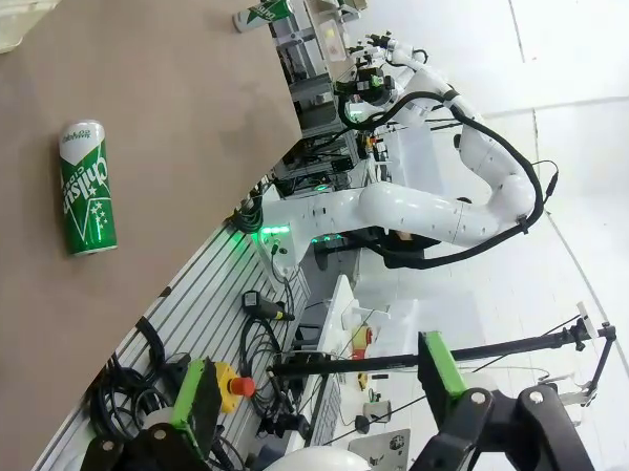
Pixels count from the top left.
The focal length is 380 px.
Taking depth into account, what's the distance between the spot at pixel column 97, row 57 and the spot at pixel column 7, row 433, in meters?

0.431 m.

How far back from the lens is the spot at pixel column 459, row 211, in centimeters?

87.8 cm.

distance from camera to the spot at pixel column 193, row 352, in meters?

0.702 m.

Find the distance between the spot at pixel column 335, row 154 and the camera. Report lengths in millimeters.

2936 mm.

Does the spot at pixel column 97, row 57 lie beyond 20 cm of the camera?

Yes.

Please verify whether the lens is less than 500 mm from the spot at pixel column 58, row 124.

Yes.

